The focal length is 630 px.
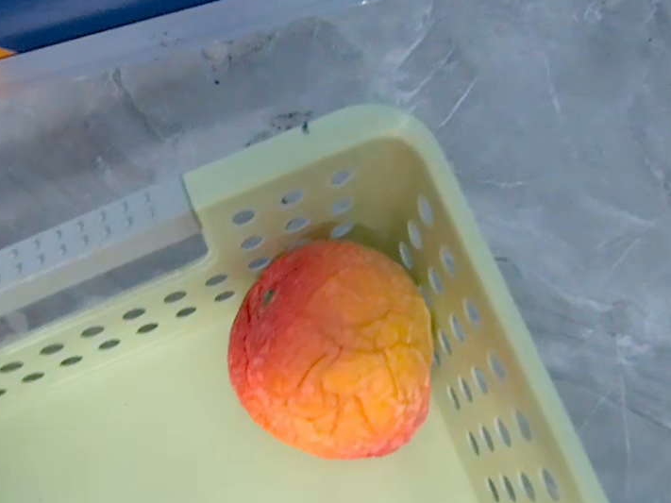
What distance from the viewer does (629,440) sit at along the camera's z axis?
231 millimetres

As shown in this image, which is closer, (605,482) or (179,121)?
(605,482)

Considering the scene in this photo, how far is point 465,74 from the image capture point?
27.8cm

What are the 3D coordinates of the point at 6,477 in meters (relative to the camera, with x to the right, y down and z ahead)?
(-0.124, 0.078, 0.218)

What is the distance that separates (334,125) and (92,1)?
0.587 ft

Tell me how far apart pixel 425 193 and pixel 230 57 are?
0.453ft

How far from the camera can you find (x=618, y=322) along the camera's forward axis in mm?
245

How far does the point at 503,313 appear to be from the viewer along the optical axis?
0.534 ft

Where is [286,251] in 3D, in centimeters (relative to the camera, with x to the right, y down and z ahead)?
(-1.7, 0.1, 21.3)

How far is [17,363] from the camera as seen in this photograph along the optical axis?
0.200 m

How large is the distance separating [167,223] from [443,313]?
8.6cm

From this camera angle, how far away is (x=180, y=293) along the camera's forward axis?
208mm

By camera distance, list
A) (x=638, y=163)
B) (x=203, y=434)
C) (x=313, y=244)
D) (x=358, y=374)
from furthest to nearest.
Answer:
(x=638, y=163), (x=203, y=434), (x=313, y=244), (x=358, y=374)

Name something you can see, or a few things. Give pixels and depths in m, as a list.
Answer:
- peach [329, 348]: 0.178 m

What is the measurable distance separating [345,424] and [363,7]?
0.582 feet

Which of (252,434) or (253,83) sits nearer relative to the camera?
(252,434)

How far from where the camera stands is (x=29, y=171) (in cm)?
26.5

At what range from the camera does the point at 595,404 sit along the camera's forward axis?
9.25 inches
